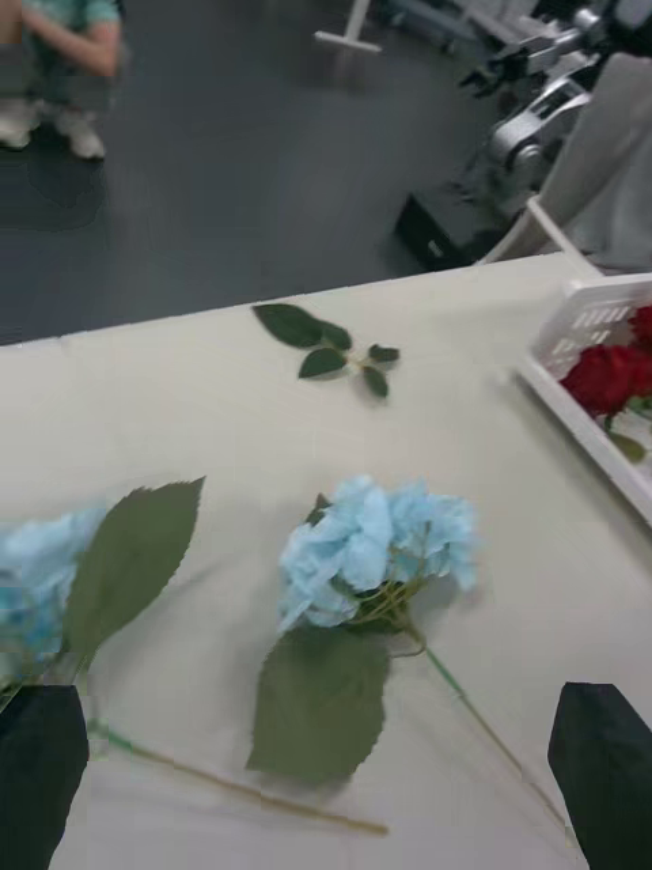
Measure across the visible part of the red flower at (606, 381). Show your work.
Physical size ≈ 7.3 cm
Edges: (606, 347), (606, 413)
Apparent size = 413 − 347 = 66 px
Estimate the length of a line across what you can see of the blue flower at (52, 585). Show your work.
Physical size ≈ 6.6 cm
Edges: (52, 521), (52, 655)
Apparent size = 655 − 521 = 134 px
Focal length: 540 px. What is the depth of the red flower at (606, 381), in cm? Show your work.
Distance from the camera = focal length × physical size / apparent size = 540 × 7.3 / 66 = 59.7 cm
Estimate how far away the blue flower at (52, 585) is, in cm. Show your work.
Distance from the camera = focal length × physical size / apparent size = 540 × 6.6 / 134 = 26.6 cm
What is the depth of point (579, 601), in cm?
45.4
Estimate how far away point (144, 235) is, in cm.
178.4
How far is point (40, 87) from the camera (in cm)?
169.8
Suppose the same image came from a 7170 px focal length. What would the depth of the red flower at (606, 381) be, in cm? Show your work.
Distance from the camera = focal length × physical size / apparent size = 7170 × 7.3 / 66 = 793.0 cm
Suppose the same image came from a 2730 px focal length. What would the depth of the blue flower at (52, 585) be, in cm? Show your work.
Distance from the camera = focal length × physical size / apparent size = 2730 × 6.6 / 134 = 134.5 cm
